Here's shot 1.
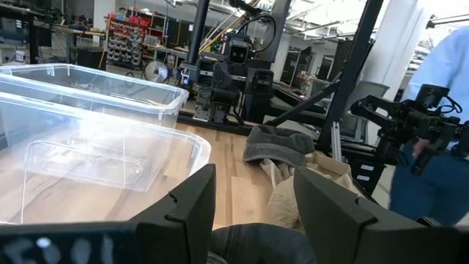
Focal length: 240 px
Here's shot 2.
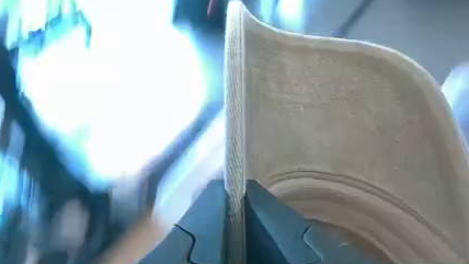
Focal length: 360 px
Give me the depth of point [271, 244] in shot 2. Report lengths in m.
approximately 0.070 m

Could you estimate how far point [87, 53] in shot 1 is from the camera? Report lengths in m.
approximately 3.346 m

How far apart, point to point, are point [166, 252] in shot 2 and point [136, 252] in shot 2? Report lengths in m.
approximately 0.609 m

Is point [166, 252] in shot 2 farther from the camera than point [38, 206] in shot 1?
no

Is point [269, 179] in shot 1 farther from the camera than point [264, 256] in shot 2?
yes

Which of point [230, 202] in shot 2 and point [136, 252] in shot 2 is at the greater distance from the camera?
point [136, 252] in shot 2

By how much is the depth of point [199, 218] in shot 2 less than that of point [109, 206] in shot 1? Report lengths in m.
0.229 m

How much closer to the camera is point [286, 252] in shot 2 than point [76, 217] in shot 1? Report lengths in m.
0.212 m

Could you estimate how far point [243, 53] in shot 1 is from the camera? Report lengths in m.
approximately 0.586 m

